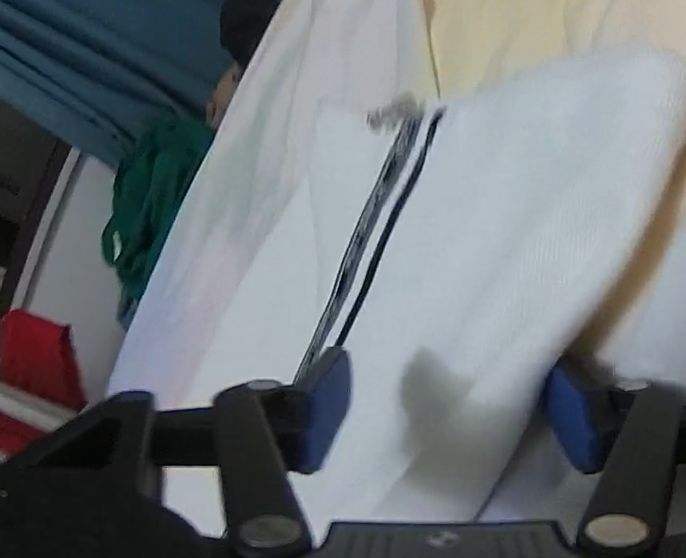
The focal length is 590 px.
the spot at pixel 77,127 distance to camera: 149.4 cm
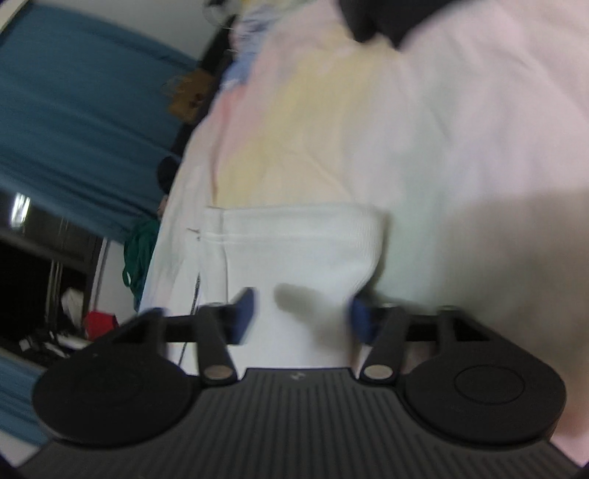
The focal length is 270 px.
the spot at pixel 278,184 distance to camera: 29.0 cm
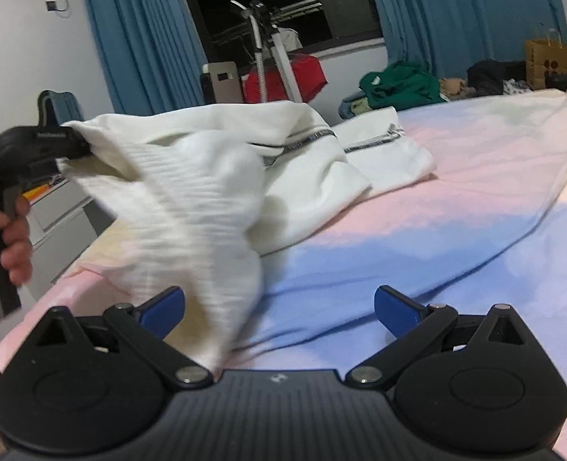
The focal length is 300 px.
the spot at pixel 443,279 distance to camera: 22.4 cm
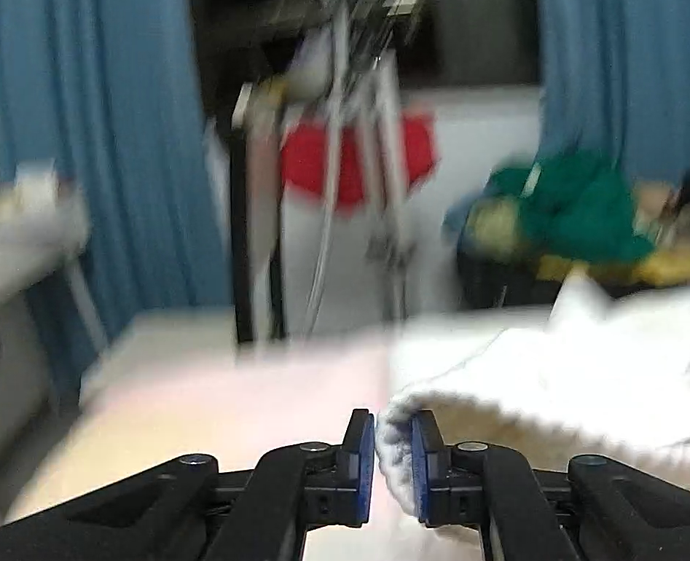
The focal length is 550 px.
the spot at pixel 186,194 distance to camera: 173.6 cm
